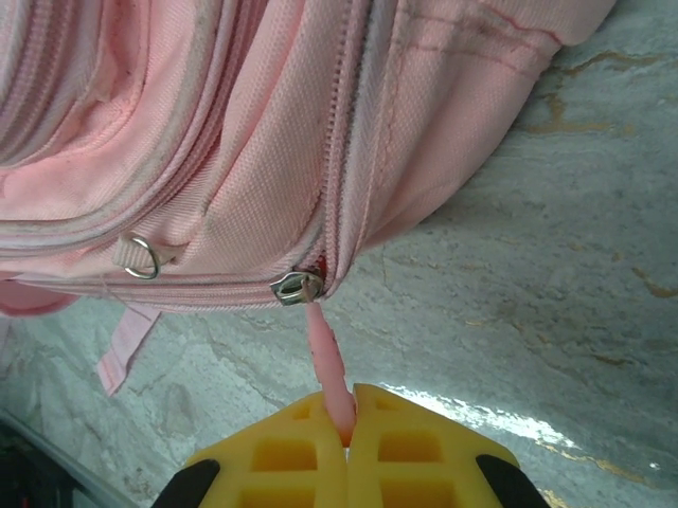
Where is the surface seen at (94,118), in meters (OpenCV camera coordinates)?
(-0.060, -0.034, 0.101)

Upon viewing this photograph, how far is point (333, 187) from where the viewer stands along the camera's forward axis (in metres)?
0.085

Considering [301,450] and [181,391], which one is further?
[181,391]

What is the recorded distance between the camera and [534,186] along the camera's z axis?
112 mm

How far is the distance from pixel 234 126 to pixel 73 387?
32.2 centimetres

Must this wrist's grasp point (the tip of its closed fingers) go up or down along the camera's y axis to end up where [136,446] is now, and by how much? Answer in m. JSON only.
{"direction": "down", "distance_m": 0.084}

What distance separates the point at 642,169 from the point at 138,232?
0.398 feet

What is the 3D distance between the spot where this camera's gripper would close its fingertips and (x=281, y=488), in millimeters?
36

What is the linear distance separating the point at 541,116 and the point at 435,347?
2.91 inches

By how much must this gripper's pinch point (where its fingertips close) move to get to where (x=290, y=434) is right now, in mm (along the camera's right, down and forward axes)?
(-10, -4, -22)

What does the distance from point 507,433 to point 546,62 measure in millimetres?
99

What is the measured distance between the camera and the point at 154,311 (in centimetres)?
23.3

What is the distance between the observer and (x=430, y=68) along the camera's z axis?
78mm

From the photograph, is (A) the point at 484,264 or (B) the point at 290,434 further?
(A) the point at 484,264

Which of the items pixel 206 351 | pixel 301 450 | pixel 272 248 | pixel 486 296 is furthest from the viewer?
pixel 206 351

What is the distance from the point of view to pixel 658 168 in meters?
0.096

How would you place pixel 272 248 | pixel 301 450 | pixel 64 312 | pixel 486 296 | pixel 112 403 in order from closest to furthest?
pixel 301 450, pixel 272 248, pixel 486 296, pixel 112 403, pixel 64 312

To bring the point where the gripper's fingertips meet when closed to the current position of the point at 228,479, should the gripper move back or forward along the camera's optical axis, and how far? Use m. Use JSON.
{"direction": "back", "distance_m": 0.035}

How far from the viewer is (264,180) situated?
0.267 feet

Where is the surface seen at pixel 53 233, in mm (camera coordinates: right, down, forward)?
(-76, -6, 109)

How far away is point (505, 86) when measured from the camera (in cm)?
9.1

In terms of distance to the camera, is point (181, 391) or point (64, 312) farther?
point (64, 312)

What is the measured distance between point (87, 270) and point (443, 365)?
0.108 m

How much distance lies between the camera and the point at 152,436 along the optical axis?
0.796ft

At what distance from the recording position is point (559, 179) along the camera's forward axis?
108mm

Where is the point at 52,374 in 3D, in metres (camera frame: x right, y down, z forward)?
(-0.239, 0.099, 0.339)
